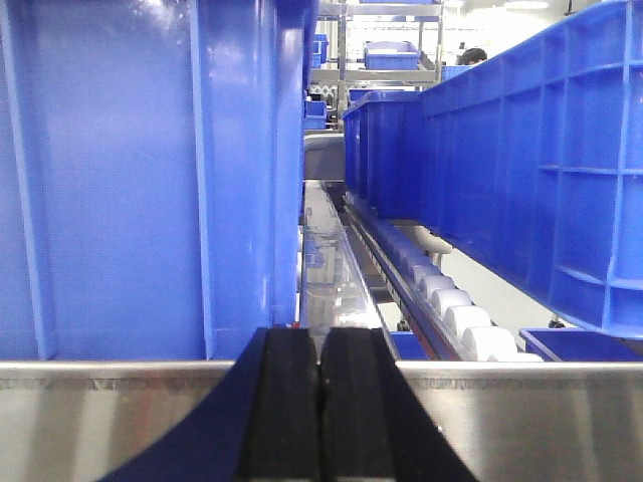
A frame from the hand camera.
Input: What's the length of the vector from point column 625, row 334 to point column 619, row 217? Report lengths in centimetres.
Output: Roughly 5.8 centimetres.
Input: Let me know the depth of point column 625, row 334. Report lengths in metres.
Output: It's about 0.243 metres away.
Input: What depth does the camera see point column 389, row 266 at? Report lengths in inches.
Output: Close to 20.0 inches.
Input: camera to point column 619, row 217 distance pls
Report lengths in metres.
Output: Roughly 0.252 metres from the viewpoint.
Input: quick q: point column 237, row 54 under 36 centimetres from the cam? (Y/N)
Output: Y
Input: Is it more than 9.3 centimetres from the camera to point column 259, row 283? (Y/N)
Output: Y
